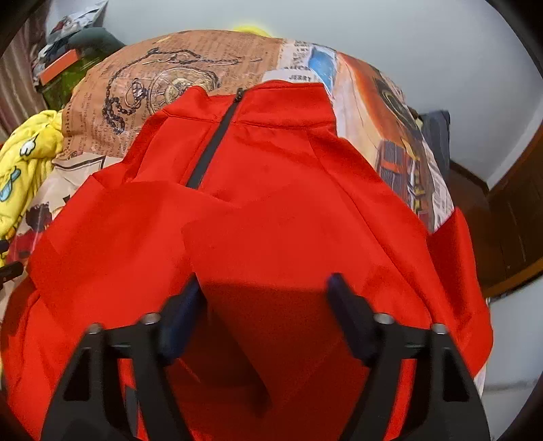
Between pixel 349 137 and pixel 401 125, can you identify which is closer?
pixel 349 137

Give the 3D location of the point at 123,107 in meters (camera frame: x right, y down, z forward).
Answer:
(-0.256, -0.210, 0.268)

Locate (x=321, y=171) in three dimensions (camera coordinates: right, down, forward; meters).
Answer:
(0.056, -0.052, 0.195)

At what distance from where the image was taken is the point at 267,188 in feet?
0.530

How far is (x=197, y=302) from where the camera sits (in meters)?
0.088

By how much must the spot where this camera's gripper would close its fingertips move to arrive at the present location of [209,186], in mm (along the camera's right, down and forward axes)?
(-44, -65, 26)

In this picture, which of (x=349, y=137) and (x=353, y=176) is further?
(x=349, y=137)

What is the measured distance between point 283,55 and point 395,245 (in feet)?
1.297

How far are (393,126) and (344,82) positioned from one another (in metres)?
0.116

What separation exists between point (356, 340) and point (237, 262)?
0.071 metres

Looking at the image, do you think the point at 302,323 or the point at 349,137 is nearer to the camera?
the point at 302,323

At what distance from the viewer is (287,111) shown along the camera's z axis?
20.4 centimetres

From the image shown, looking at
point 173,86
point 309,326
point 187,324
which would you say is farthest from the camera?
point 173,86

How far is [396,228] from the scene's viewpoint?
180 mm

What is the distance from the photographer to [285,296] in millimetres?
103

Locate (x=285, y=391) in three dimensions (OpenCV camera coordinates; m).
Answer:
(0.011, 0.094, 0.088)

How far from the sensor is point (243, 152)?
6.94 inches

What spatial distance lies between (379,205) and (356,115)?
15.9 centimetres

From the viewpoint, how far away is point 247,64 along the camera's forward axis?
1.003 ft

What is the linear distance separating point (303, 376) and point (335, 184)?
0.165 m

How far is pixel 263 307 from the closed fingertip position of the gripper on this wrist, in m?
0.030

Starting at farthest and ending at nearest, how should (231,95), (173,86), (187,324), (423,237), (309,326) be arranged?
(173,86) > (231,95) > (423,237) > (309,326) > (187,324)

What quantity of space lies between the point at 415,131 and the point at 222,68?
40.0 centimetres

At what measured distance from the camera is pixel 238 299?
9.9 centimetres

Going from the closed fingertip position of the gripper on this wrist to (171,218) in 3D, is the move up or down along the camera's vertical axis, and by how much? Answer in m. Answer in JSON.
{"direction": "up", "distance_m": 0.040}

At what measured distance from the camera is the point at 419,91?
0.760 m

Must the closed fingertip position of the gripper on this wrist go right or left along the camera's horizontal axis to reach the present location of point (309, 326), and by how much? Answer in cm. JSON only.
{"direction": "right", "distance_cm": 2.2}
